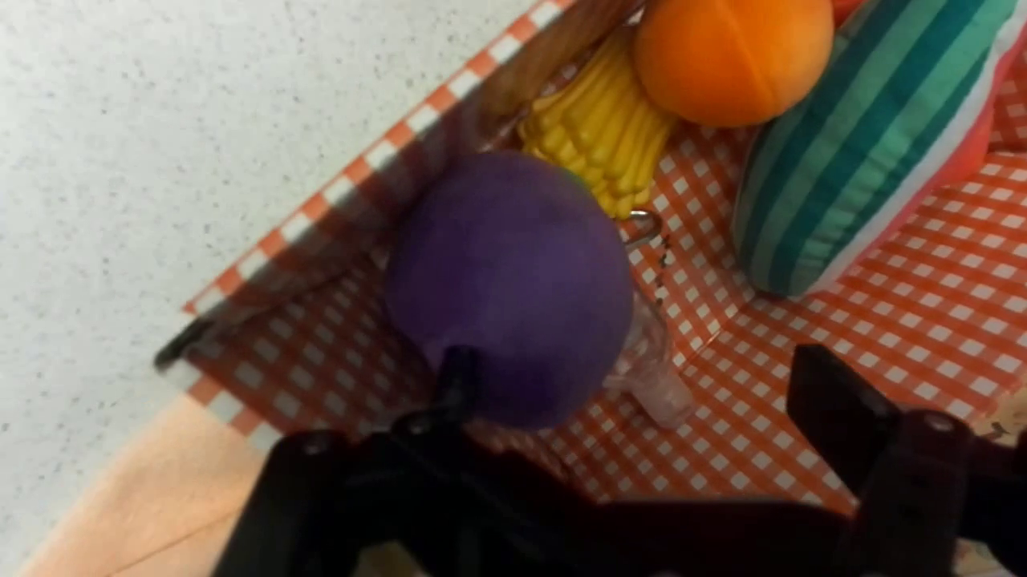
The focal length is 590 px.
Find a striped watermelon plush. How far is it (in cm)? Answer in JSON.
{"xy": [866, 136], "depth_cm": 17.8}
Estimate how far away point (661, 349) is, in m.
0.233
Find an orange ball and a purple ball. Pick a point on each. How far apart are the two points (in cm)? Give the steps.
Orange ball: pixel (734, 59), depth ≈ 16.6 cm
Purple ball: pixel (513, 264), depth ≈ 14.9 cm
Offset in the image plane ≈ 8.5 cm
Depth offset = 16.6 - 14.9 = 1.7 cm
Total distance = sqrt(offset in the image plane^2 + depth offset^2) = sqrt(8.5^2 + 1.7^2) = 8.7 cm
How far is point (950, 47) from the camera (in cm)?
16.6
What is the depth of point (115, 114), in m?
0.182
